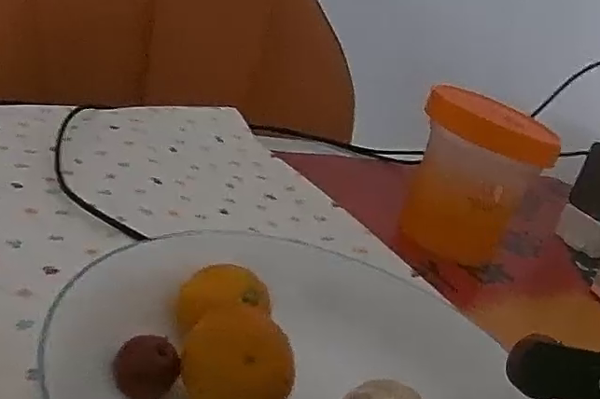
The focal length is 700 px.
> Which side of the frame should the arm head for if it wants to touch the brownish round fruit at pixel (147,365): left or right?
(a) left (b) right
a
> To set a sponge in the same half of the image as the brownish round fruit at pixel (147,365), should the robot put it in the right or left half?
(a) right (b) left
b
